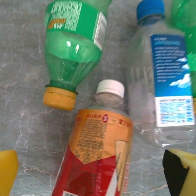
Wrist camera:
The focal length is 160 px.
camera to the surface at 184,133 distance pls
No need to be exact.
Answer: Roughly 16 centimetres from the viewpoint.
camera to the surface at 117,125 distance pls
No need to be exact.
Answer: Roughly 14 centimetres from the viewpoint.
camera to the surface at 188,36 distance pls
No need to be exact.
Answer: Roughly 18 centimetres from the viewpoint.
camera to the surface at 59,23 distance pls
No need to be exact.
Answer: Roughly 13 centimetres from the viewpoint.
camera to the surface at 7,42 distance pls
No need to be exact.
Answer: Roughly 18 centimetres from the viewpoint.
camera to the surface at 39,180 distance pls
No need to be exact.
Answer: Roughly 16 centimetres from the viewpoint.
